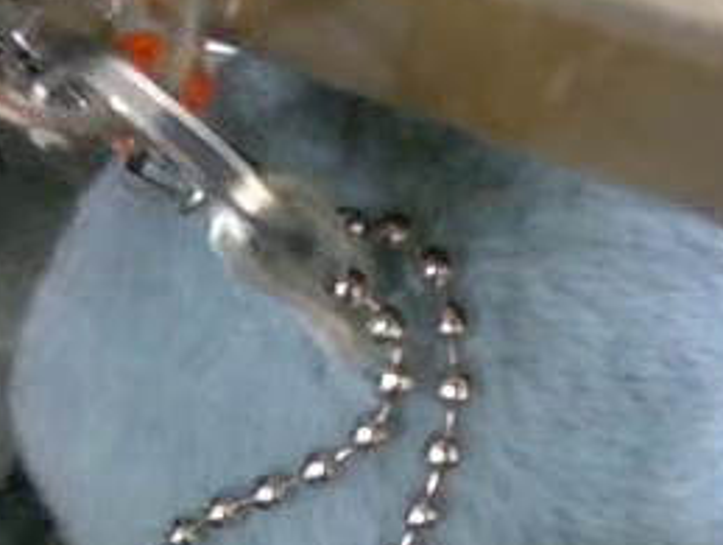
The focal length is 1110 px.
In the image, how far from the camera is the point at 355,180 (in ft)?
0.231

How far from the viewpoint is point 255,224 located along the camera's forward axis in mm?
64

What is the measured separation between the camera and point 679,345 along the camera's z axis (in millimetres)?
69

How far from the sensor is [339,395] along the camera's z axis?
0.068 meters

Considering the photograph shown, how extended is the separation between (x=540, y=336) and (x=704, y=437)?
0.040ft

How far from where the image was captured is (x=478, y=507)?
2.61 inches

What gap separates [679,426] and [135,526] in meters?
0.036

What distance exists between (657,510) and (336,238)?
2.5cm

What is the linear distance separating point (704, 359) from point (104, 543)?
0.135 feet

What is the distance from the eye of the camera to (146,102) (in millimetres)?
63

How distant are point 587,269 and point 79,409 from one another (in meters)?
0.036

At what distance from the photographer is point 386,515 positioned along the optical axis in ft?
0.220

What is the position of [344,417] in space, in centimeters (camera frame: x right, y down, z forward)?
(-0.1, 0.9, 6.8)

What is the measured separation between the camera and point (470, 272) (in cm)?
6.9

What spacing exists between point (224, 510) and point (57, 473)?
16 mm

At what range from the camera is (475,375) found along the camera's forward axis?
6.8 centimetres

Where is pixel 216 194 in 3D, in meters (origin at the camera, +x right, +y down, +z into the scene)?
(-0.008, -0.004, 0.064)

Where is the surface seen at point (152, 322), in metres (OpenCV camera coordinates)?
(-0.014, 0.003, 0.074)
